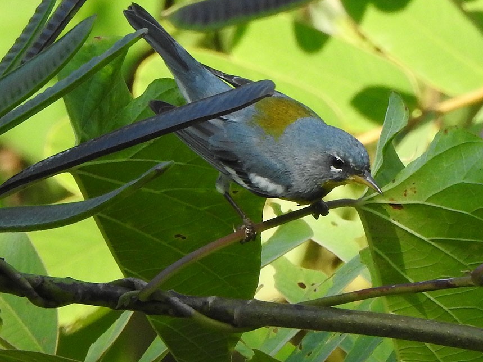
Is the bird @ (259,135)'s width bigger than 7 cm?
no
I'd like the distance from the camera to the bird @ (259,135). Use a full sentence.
The estimated depth of the bird @ (259,135) from the camera is 40.3 cm.
